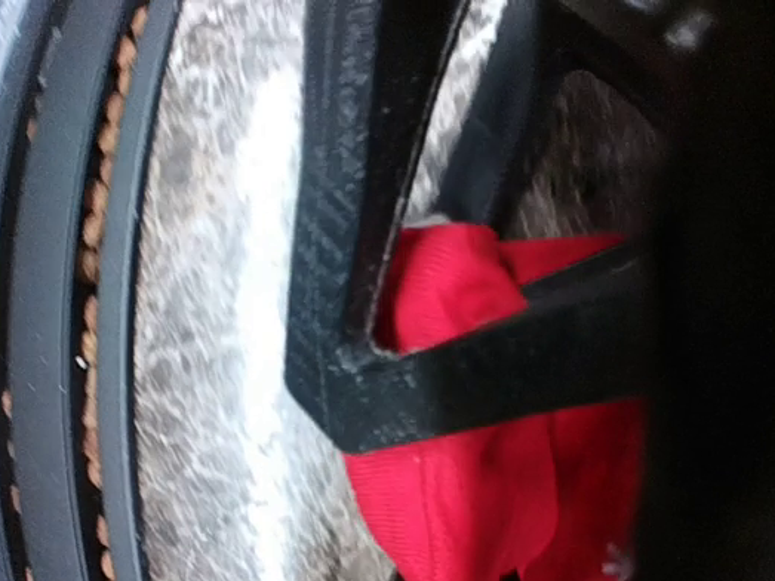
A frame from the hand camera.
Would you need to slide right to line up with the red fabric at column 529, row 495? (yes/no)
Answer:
Yes
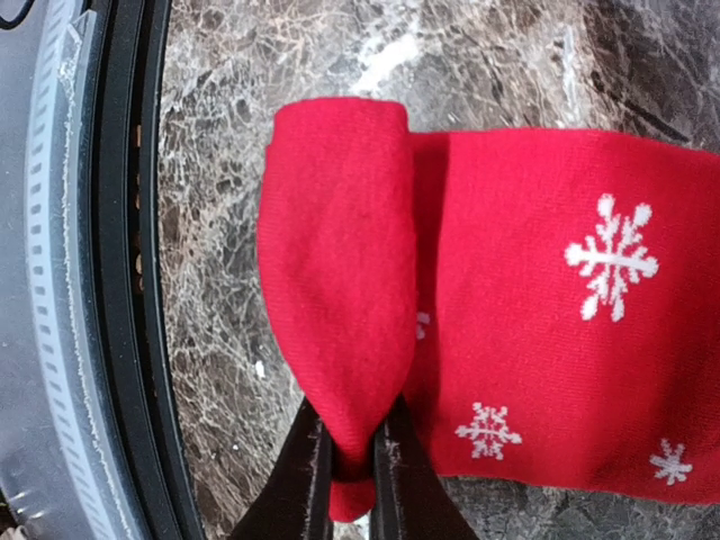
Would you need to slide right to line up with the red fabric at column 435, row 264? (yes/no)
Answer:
Yes
